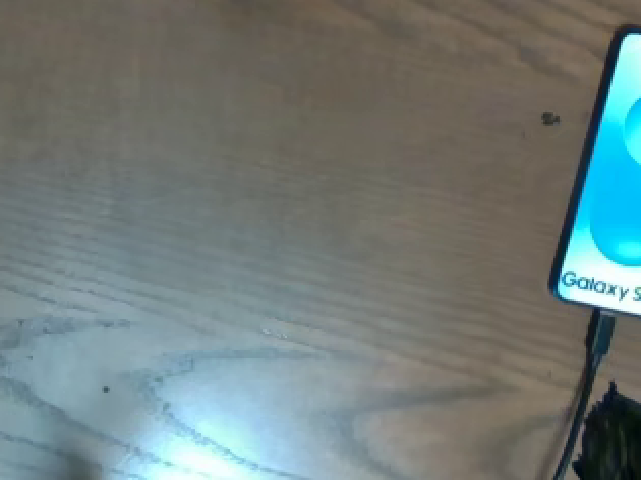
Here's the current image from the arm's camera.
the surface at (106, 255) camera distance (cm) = 35.4
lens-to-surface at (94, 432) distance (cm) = 36.8
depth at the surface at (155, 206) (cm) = 35.4
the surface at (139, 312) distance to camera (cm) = 36.2
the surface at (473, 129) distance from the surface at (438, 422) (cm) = 17.2
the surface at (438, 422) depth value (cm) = 40.2
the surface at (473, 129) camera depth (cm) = 37.9
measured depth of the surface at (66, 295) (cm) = 35.4
